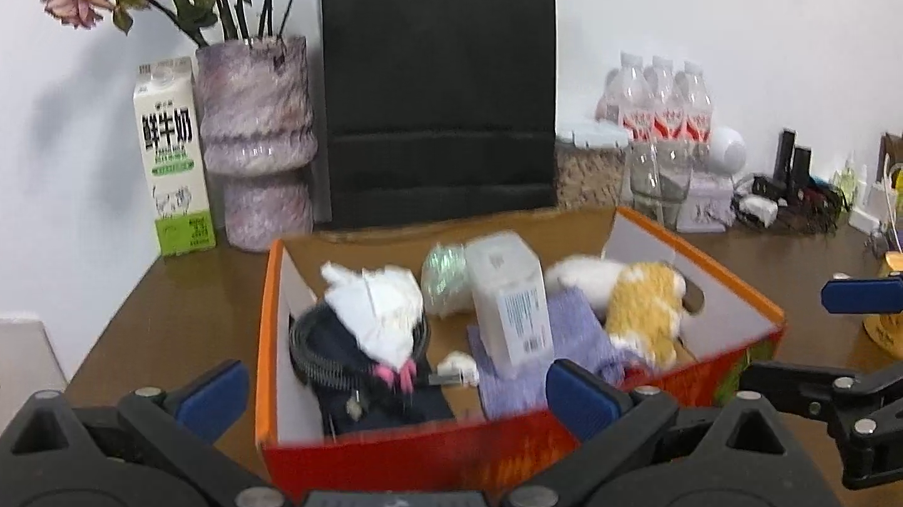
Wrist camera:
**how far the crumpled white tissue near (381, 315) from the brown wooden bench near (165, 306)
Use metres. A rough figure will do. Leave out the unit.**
0.27

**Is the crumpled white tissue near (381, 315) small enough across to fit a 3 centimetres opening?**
No.

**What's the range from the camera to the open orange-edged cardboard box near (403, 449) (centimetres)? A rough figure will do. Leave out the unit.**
19

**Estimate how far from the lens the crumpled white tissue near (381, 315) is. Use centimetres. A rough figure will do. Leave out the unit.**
26

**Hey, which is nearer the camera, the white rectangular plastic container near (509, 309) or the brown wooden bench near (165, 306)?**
white rectangular plastic container

